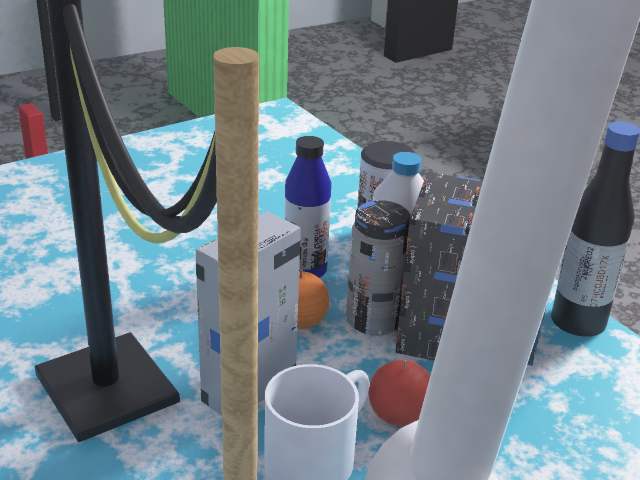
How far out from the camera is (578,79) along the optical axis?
48.4 cm

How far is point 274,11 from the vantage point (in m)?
2.57

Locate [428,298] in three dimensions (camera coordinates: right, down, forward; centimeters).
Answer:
(10.6, 5.7, 91.4)

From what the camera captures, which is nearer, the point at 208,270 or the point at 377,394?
the point at 208,270

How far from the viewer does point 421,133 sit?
3026 mm

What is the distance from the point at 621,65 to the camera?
49.1 cm

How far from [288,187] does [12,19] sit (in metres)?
2.53

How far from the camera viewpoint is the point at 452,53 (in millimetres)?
3633

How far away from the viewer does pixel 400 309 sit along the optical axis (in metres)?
0.93

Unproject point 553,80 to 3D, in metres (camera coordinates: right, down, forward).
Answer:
(0.122, -0.083, 0.488)

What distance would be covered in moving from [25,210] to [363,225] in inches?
18.98

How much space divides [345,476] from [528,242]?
356 millimetres

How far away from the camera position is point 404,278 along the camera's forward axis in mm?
909

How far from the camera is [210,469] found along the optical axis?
2.680 ft

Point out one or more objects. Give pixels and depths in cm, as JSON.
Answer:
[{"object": "box", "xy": [434, 260], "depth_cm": 89.0}, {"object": "jar", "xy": [377, 267], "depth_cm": 93.0}]

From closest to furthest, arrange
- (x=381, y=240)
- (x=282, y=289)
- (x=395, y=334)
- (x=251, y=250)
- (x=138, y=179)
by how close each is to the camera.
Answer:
(x=251, y=250) → (x=138, y=179) → (x=282, y=289) → (x=381, y=240) → (x=395, y=334)

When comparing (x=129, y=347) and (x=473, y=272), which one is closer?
(x=473, y=272)

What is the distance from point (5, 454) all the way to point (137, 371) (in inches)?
5.57
